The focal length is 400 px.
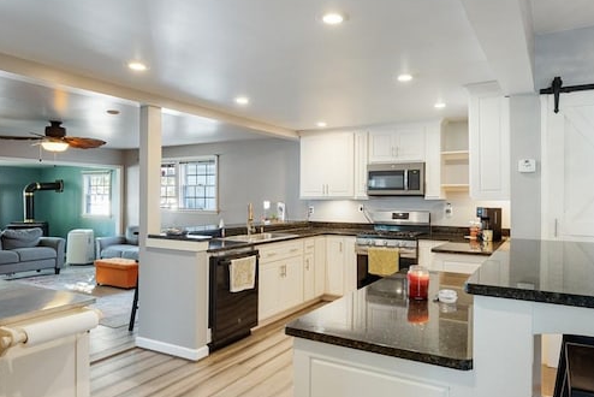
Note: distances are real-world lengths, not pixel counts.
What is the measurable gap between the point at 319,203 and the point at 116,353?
3358mm

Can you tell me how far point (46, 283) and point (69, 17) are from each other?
19.4ft

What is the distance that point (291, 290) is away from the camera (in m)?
4.77

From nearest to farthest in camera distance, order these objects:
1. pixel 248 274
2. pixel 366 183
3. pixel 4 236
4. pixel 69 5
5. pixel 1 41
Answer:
pixel 69 5
pixel 1 41
pixel 248 274
pixel 366 183
pixel 4 236

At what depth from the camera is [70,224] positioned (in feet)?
33.0

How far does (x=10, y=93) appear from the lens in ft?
12.6

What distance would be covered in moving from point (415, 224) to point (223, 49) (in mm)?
3503

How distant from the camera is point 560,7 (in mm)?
2265

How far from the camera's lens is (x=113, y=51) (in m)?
2.74

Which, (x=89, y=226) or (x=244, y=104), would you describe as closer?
(x=244, y=104)

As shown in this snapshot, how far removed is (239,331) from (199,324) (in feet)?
1.83

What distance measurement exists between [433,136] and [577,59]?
214 centimetres

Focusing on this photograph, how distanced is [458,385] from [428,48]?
2.12 meters

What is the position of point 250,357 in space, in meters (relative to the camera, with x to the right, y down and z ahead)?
(-0.40, 1.41, 3.54)

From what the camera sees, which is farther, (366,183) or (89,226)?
(89,226)

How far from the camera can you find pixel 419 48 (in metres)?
2.57

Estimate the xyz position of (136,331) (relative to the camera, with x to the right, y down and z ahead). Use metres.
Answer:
(-1.67, 1.39, 4.27)

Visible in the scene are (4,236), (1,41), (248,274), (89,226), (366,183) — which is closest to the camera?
(1,41)

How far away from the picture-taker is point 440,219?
201 inches

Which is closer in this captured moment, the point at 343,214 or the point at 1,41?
the point at 1,41

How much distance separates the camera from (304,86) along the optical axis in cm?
354

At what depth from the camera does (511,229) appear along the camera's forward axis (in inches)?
115

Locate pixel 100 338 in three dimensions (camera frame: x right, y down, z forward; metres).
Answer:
(-1.95, 1.40, 4.09)
